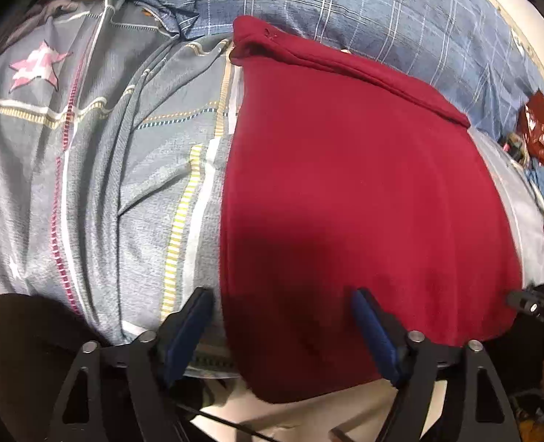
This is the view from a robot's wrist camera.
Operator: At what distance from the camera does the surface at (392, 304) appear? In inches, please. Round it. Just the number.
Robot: 5
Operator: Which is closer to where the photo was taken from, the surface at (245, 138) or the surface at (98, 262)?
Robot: surface at (98, 262)
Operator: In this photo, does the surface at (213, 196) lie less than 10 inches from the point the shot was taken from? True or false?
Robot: true
